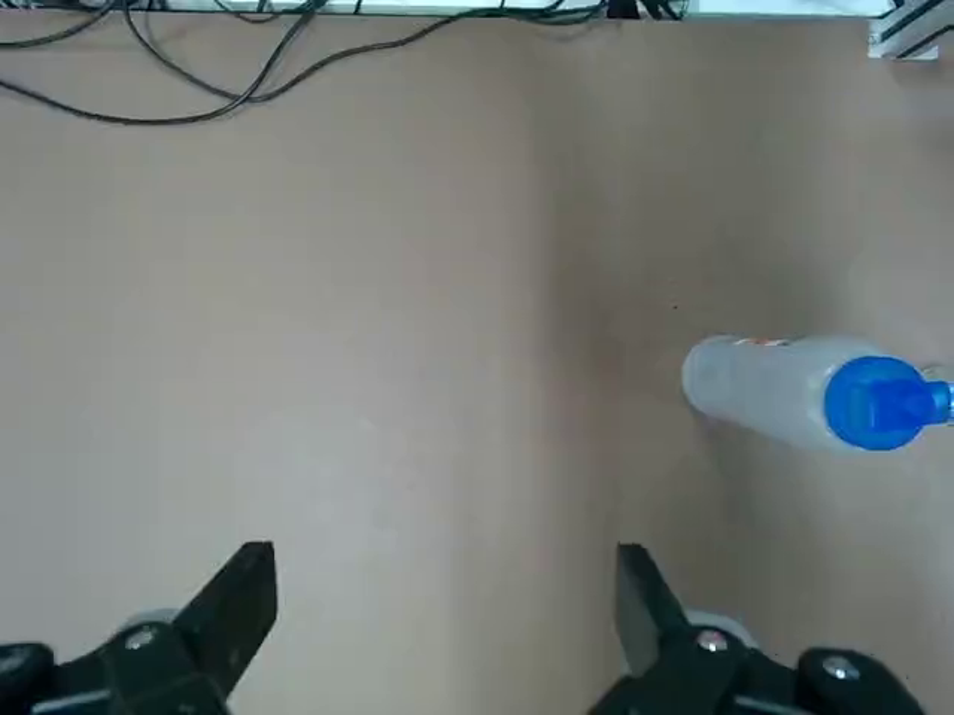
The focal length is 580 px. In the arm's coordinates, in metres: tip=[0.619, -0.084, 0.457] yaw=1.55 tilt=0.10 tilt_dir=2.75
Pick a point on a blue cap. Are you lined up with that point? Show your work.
Blue cap: pixel (880, 401)
Going straight down, the gripper lands at: (463, 401)
Offset right in the picture ~ 0.276 m
Offset up in the picture ~ 0.019 m
Picture right, in the arm's axes = (cos(yaw), sin(yaw)) = (cos(1.55), sin(1.55)) = (0.021, 1.000)
Picture up, in the arm's axes = (-sin(yaw), cos(yaw)) = (-1.000, 0.021)
Move = offset right * picture right + offset up * picture up = 0.276 * (0.021, 1.000) + 0.019 * (-1.000, 0.021) = (-0.013, 0.276) m
Target = tip + move = (0.619, -0.084) + (-0.013, 0.276) = (0.606, 0.192) m
Length of the move = sqrt((-0.013)**2 + 0.276**2) = 0.276 m
Lined up (within 0.02 m)? 0.276 >= 0.02, so no
